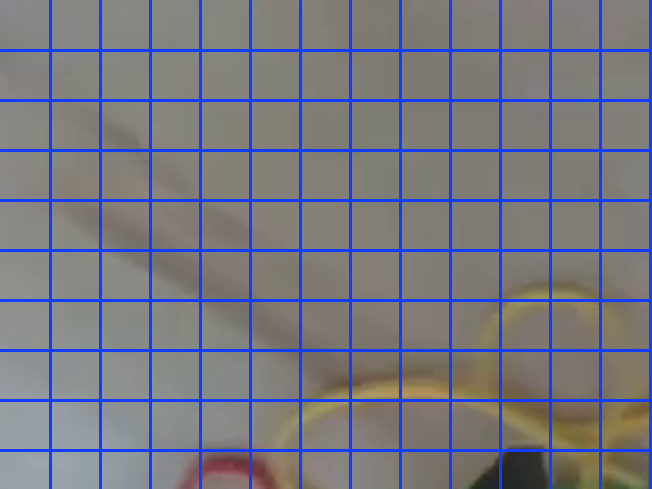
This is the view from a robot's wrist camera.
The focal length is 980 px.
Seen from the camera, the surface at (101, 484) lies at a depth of 19.5 centimetres.
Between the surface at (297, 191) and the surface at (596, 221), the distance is 4.9 centimetres.
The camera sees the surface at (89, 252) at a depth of 17.6 centimetres.
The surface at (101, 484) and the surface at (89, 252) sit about 4.8 centimetres from each other.
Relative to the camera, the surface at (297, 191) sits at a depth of 16.5 centimetres.
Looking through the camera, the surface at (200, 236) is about 17.1 centimetres away.
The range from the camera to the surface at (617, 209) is 15.7 centimetres.
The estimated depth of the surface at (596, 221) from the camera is 15.8 centimetres.
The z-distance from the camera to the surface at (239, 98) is 16.1 centimetres.
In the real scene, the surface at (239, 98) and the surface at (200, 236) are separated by 2.5 centimetres, point to point.
